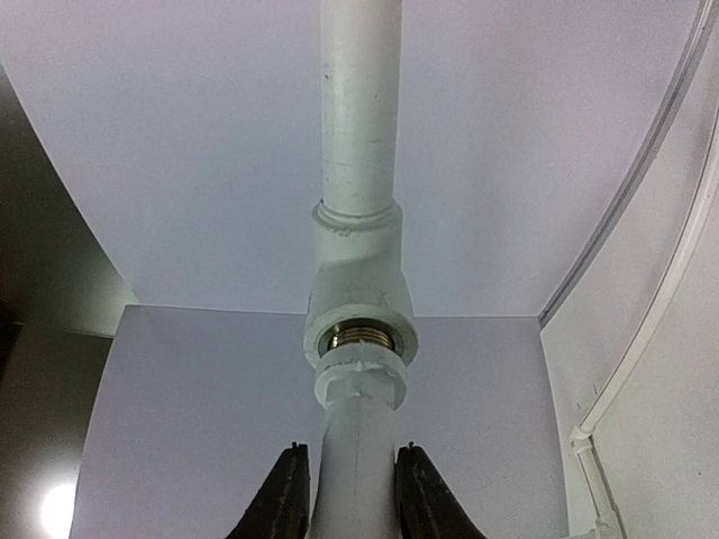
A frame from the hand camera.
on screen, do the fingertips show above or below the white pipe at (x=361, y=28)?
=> below
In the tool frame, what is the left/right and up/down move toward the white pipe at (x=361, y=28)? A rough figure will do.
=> right 0.00 m / up 0.10 m
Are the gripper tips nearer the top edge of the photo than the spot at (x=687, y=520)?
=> yes
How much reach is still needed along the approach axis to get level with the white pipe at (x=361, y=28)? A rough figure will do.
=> approx. 0.04 m
